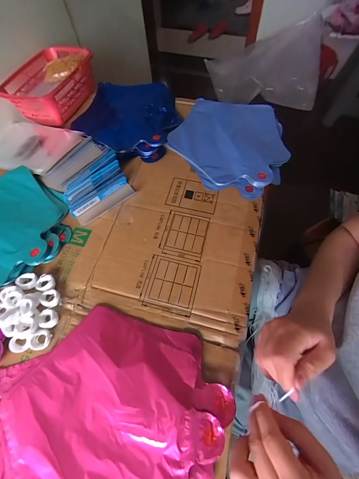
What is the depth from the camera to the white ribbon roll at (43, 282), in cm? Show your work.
Opposite edges: (35, 285), (55, 285)
Real size across the line of sight ~ 3.1 cm
Size in pixels = 55 - 35 = 20 px
Focal length ~ 230 px
Distance from the camera = focal length * real size / size in pixels = 230 * 3.1 / 20 = 35.6 cm
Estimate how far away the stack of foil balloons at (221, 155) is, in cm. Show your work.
Opposite edges: (167, 148), (286, 148)
Real size across the line of sight ~ 24.6 cm
Size in pixels = 286 - 167 = 119 px
Distance from the camera = focal length * real size / size in pixels = 230 * 24.6 / 119 = 47.5 cm
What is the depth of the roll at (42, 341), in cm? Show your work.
Opposite edges: (30, 340), (51, 340)
Real size across the line of sight ~ 2.9 cm
Size in pixels = 51 - 30 = 21 px
Distance from the camera = focal length * real size / size in pixels = 230 * 2.9 / 21 = 31.8 cm
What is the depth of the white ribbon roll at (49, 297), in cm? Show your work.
Opposite edges: (39, 298), (60, 298)
Real size across the line of sight ~ 3.1 cm
Size in pixels = 60 - 39 = 21 px
Distance from the camera = focal length * real size / size in pixels = 230 * 3.1 / 21 = 34.0 cm
